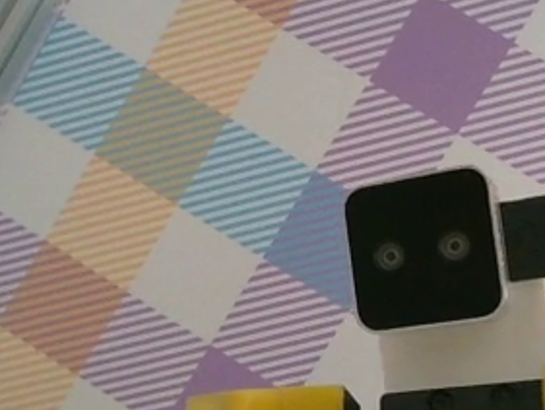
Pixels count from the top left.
Distance between pixel <86, 191> and pixel <37, 259> please
Use metres. Tell me briefly.
Estimated: 0.075 m.
Could you estimate how far pixel <86, 191> is from the camera? Use metres. Tell me briefly.
Approximately 0.692 m.
Please report the distance between the lens and pixel <194, 35>. Use metres. Tell me briefly.
0.688 m from the camera.
Any idea how far pixel <542, 10> is from pixel <194, 35>? Use metres. Tell me briefly.
About 0.293 m.
Estimate the real-world distance between pixel <175, 30> and pixel <503, 154>. Use metres. Answer in a sentence.
My estimate is 0.300 m.
If I'm looking through this camera, how far away is pixel <175, 30>? Use metres. Answer in a sentence.
I'd say 0.691 m.
Need depth of pixel <37, 259> from the camera. Use metres. Tell me briefly.
Somewhere near 0.693 m.
